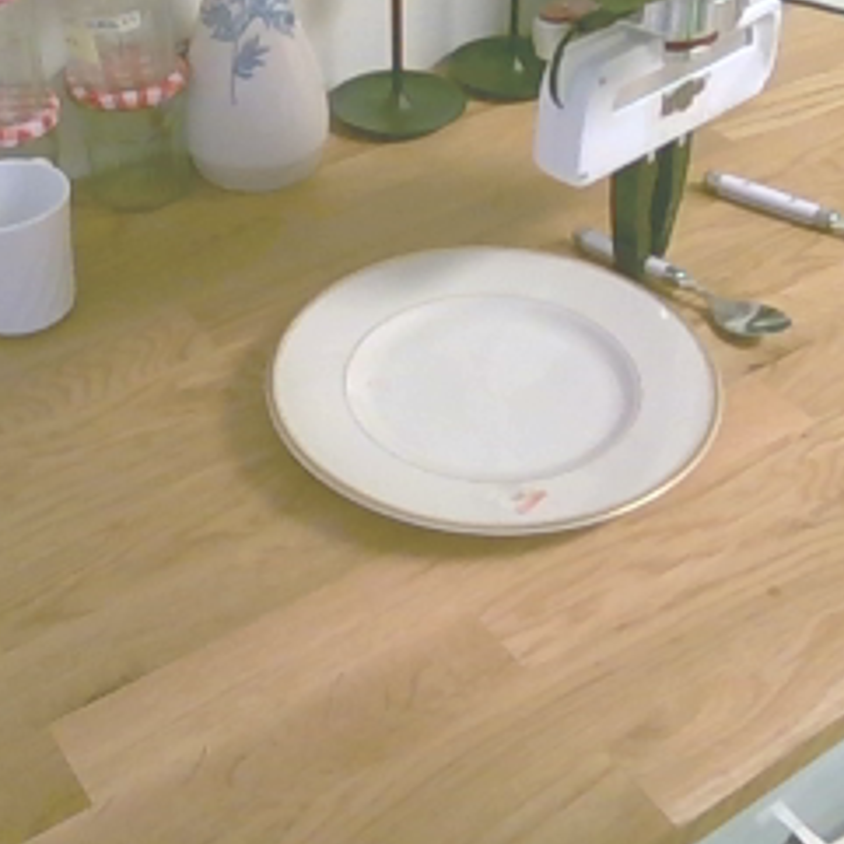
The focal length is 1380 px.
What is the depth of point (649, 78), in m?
0.798
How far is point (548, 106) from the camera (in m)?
0.776
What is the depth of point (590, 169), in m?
0.786
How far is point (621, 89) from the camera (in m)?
0.782
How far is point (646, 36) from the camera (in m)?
0.783
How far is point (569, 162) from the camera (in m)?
0.777
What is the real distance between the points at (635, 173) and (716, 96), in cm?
7.0
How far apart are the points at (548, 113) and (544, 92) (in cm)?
1.2
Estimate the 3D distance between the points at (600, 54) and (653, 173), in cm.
11.4
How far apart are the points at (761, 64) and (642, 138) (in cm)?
12.1
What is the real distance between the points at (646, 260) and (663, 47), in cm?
15.1
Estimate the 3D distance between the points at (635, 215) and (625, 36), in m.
0.128
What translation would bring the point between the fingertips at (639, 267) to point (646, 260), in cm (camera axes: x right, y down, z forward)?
0.1, -0.4, -2.0
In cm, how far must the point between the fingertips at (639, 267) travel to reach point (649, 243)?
2.9
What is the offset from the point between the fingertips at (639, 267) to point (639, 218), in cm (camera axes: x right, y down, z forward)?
-0.8, -2.9, -3.9
